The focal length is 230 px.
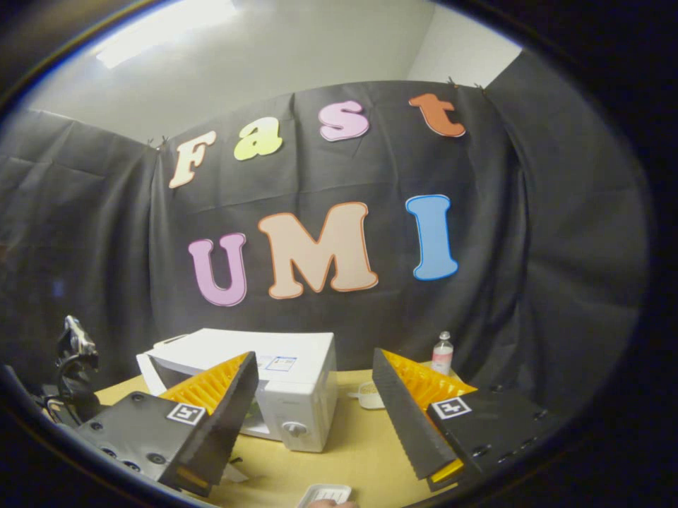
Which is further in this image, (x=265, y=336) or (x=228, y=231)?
(x=228, y=231)

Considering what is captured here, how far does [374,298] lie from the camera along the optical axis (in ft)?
2.28

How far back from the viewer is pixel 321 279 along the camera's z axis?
71.1 cm

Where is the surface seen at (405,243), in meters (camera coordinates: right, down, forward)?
(0.208, -0.039, 0.690)

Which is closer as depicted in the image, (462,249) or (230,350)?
(230,350)

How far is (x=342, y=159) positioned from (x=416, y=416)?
79.2 centimetres

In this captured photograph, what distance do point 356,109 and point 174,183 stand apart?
0.89 meters

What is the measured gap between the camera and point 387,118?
0.70 metres

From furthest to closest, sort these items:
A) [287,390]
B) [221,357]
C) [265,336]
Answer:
[265,336] > [221,357] > [287,390]

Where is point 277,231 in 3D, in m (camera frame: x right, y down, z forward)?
(-0.203, -0.085, 0.735)

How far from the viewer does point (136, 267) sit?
2.356 feet

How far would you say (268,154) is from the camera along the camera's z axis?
764 millimetres

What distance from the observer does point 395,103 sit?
0.70m

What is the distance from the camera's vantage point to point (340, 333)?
0.70 m

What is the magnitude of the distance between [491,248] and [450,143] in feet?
1.46

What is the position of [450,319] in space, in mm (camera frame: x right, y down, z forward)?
(381, 247, 671)

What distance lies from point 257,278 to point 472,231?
2.474 feet

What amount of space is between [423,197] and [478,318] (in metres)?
0.51

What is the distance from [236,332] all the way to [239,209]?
495 millimetres

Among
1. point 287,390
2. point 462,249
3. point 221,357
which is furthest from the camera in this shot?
point 462,249

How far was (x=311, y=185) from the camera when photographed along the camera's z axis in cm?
73.0

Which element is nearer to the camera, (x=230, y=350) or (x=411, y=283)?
(x=230, y=350)

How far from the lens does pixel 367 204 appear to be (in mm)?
705
